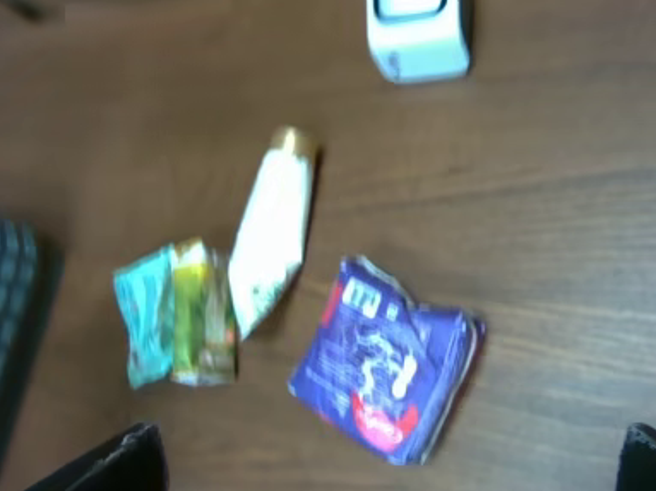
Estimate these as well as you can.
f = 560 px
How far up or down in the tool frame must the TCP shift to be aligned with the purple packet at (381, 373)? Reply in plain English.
Move the gripper 19.0 centimeters down.
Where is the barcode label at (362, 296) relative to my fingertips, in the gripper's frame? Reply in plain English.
It's 2.4 centimeters to the left, 15.1 centimeters down and 32.3 centimeters forward.
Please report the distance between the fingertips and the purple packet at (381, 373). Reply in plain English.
My estimate: 33.4 centimeters.
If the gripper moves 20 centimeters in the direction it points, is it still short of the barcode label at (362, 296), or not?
Yes
